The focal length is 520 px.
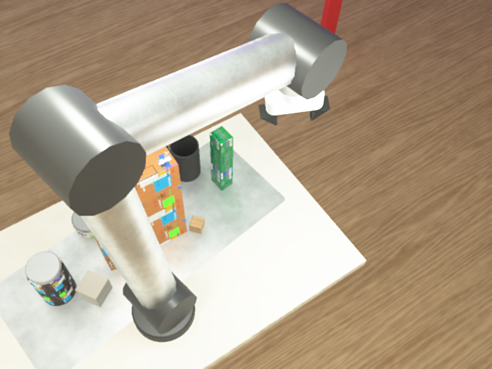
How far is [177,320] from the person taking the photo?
109.5 cm

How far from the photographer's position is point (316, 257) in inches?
49.82

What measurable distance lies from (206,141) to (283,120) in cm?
117.0

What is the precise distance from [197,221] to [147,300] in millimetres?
319

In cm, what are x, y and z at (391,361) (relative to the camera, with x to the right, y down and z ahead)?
(54.3, 66.1, 194.4)

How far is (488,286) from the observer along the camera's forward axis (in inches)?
83.47

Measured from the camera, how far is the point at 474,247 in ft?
7.26

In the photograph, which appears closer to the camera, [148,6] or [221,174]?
[221,174]

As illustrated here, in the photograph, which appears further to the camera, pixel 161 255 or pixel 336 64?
pixel 161 255

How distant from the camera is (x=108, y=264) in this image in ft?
3.93

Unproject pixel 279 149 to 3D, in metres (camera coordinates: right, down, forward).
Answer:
(0.158, -0.165, 2.462)

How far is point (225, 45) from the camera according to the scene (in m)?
2.83

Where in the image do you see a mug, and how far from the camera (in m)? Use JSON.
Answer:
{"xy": [188, 163], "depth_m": 1.301}

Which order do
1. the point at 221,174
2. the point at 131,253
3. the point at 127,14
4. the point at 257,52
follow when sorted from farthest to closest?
the point at 127,14 → the point at 221,174 → the point at 131,253 → the point at 257,52

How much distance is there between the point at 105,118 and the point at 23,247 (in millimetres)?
796

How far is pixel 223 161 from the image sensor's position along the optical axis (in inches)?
49.29

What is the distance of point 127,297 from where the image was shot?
108.1cm

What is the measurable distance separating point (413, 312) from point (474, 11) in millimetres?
1947
